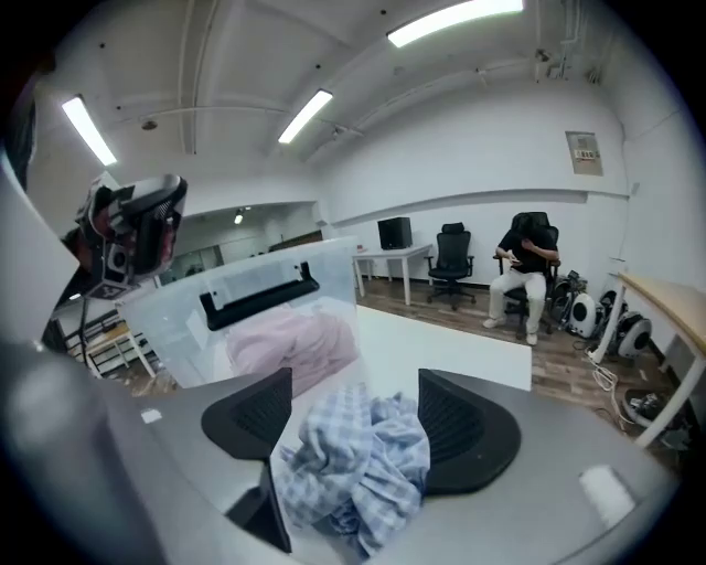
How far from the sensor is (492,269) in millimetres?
2048

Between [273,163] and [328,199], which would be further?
[328,199]

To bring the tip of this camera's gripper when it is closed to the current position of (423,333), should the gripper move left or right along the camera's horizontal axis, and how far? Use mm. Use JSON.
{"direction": "right", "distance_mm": 200}

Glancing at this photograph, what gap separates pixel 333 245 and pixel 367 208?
3384mm

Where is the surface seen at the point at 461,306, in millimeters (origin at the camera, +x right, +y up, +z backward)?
(1427, -237, -1959)

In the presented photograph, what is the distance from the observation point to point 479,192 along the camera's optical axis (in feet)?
5.93

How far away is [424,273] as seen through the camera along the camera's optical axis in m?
2.95

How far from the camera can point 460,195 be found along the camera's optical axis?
2031 millimetres

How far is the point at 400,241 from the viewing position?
2.47 meters

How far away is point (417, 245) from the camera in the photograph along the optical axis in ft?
8.84

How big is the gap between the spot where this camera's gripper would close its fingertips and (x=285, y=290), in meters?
0.15

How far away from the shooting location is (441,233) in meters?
2.35

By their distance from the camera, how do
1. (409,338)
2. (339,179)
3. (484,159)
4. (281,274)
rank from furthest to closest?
(339,179)
(484,159)
(409,338)
(281,274)

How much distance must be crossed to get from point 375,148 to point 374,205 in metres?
1.11

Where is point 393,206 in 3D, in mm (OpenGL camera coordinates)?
(745, 1493, -2848)

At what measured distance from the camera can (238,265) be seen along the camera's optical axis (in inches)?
7.73

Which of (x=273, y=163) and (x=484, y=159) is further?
(x=273, y=163)

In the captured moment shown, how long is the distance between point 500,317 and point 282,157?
494.7 cm

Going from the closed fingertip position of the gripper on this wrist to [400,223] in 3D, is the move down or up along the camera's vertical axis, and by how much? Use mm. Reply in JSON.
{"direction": "up", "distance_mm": 1032}

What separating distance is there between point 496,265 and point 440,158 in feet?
5.85

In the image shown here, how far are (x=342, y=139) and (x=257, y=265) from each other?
391.0 cm

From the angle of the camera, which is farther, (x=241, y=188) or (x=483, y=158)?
(x=241, y=188)

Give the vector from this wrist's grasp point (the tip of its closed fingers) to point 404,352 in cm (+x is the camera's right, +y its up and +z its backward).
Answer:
(13.3, -10.4, -27.7)

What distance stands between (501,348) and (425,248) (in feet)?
8.00

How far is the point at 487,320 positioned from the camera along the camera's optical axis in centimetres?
148.1

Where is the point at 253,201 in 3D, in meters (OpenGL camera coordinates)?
(-2.062, 1.800, -2.941)

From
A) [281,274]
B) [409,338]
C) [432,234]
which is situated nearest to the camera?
[281,274]
